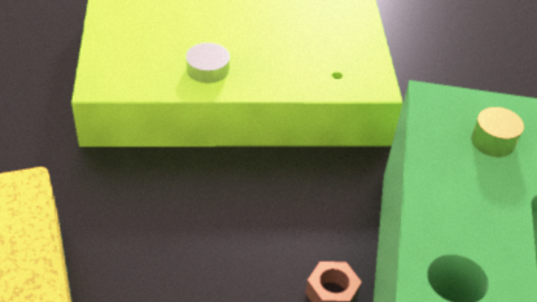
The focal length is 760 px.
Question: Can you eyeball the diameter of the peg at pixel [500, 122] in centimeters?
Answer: 1.4

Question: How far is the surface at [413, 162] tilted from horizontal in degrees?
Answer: 1

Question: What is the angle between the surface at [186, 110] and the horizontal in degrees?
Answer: 90

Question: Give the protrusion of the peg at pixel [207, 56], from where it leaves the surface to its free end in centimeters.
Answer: 0.7

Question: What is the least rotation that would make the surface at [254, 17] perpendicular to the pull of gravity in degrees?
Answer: 0

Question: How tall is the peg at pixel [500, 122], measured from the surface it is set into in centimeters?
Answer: 0.9

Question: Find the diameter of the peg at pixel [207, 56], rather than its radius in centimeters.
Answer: 1.8

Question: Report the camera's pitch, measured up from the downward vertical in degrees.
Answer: 45

